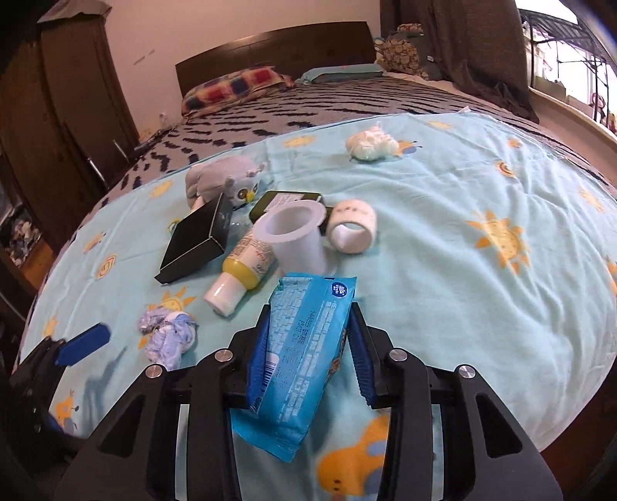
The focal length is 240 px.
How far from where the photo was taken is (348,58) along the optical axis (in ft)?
4.204

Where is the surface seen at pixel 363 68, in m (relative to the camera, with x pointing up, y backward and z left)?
(1.190, -1.151, -0.358)

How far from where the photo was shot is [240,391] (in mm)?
64

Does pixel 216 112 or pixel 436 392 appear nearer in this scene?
pixel 436 392

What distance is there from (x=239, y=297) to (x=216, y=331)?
1.18 inches

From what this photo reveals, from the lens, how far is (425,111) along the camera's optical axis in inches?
18.66

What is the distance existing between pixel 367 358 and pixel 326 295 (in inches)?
1.55

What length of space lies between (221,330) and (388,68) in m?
1.888

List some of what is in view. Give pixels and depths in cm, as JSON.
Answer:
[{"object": "light blue sheet", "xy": [443, 269], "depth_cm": 13.7}, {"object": "blue snack wrapper", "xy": [305, 346], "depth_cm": 9.4}, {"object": "white plastic cup", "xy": [292, 239], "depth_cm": 14.0}, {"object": "grey plush owl", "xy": [223, 182], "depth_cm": 24.0}]

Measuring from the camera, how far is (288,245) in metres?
0.147

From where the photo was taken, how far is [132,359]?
0.466 feet

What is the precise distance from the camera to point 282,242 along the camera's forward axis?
0.140 meters

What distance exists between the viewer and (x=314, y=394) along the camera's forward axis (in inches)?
3.24

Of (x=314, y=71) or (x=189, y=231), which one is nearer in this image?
(x=189, y=231)

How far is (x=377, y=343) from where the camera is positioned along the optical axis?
0.086 m

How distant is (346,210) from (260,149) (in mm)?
309

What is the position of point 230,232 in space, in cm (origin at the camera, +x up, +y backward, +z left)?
(2.2, -23.6, 8.0)

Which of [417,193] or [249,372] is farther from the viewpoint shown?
[417,193]
